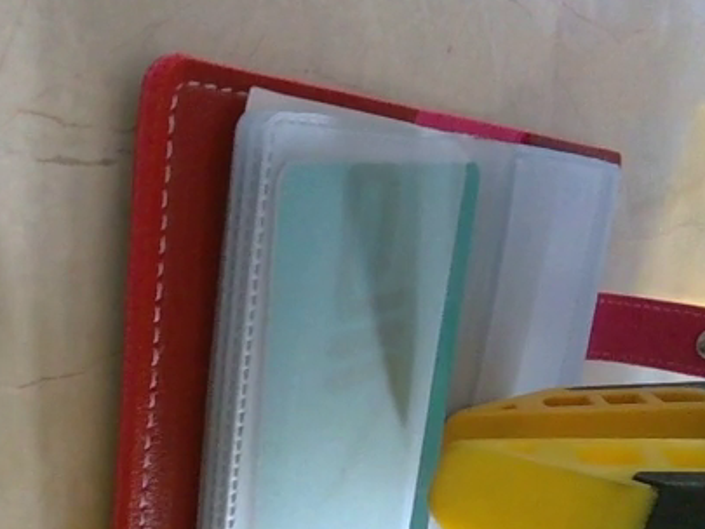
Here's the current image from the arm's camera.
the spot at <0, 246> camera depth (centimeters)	7
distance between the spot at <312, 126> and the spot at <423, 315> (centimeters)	5
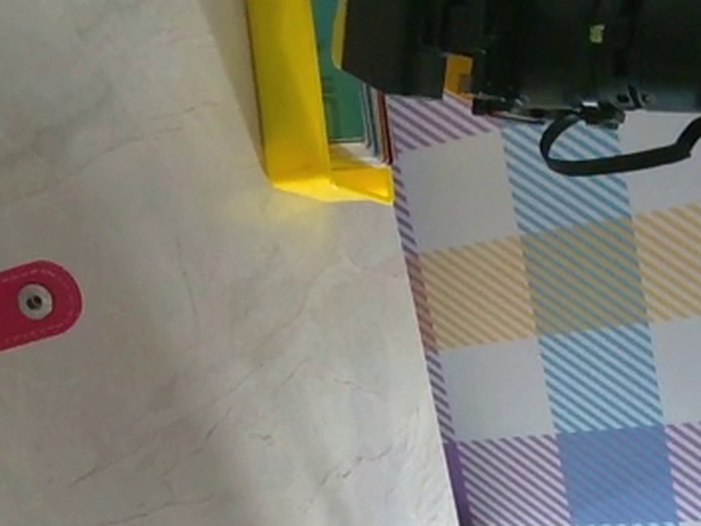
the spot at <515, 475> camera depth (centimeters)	70
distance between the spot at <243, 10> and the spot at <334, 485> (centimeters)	27
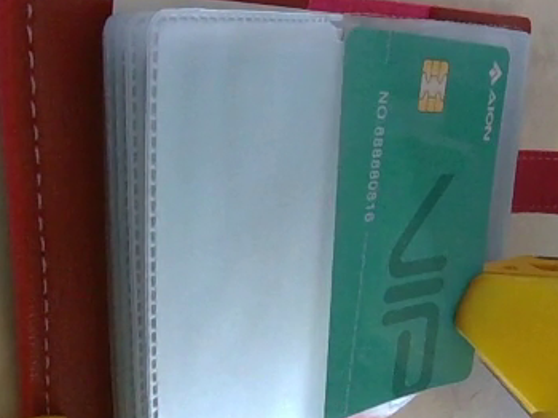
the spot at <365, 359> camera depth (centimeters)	13
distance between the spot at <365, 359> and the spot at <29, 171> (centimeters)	8
